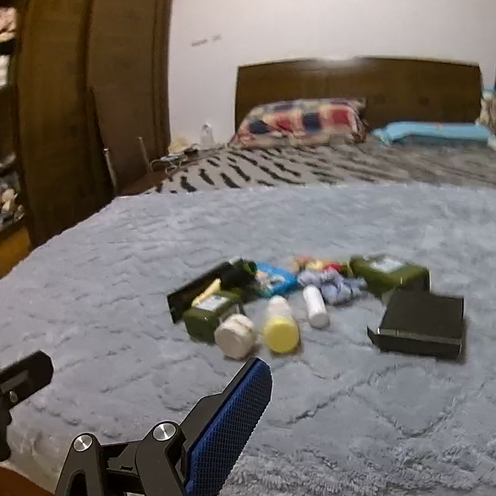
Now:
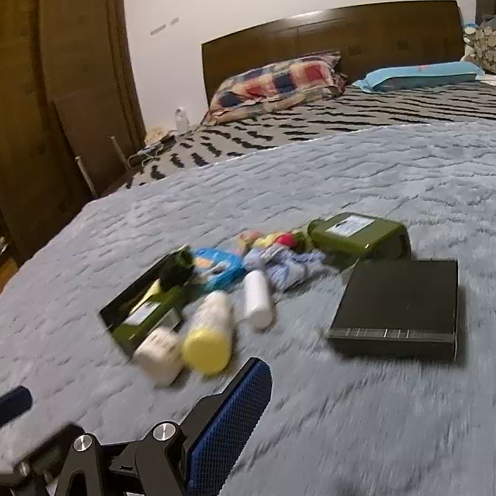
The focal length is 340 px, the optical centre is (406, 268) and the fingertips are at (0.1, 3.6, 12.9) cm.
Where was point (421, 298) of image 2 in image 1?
[443, 316]
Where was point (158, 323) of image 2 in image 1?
[227, 312]
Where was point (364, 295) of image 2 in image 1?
[403, 310]
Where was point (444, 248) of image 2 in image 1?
[453, 289]
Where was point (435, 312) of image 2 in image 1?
[452, 326]
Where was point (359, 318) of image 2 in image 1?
[400, 324]
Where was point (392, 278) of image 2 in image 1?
[421, 302]
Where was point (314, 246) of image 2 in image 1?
[355, 276]
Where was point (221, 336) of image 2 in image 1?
[296, 326]
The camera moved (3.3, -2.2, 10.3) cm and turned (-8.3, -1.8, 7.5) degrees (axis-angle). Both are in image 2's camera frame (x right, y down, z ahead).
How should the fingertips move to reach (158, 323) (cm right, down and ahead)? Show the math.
In image 1: (227, 312)
Lens distortion: too large to triangulate
Depth ≈ 21.7 cm
Right of the camera ≈ -20.0 cm
Down from the camera ≈ 4.4 cm
Offset = (right, down, depth) - fingertips = (-20.0, 4.4, 21.7) - (0.1, 3.6, 12.9) = (-20.1, 0.8, 8.8) cm
Would closing now pinch that exact spot? no
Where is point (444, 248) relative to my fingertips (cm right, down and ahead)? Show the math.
In image 1: (453, 289)
Lens distortion: small
Without the rotation = (453, 289) rotated by (8.3, 1.8, -7.5) degrees = (463, 233)
Disparity in x = 463 - 444 = 19 px
Pixels from centre = 463 - 406 = 57 px
Depth = (focal length * move right - pixels from centre * move ahead) / disparity = (340 * 3.3 - 57 * 10.3) / 19 = (1122 - 587.1) / 19 = 534.9 / 19 = 28.2 cm
Right of the camera = (x - centre x) * depth / focal length = (444 - 406) * 28.2 / 340 = 3.2 cm
Down from the camera = (y - centre y) * depth / focal length = (248 - 268) * 28.2 / 340 = -1.7 cm
Offset = (right, down, depth) - fingertips = (3.2, -1.7, 28.2) - (0.1, 3.6, 12.9) = (3.1, -5.3, 15.3) cm
Would closing now pinch that exact spot? no
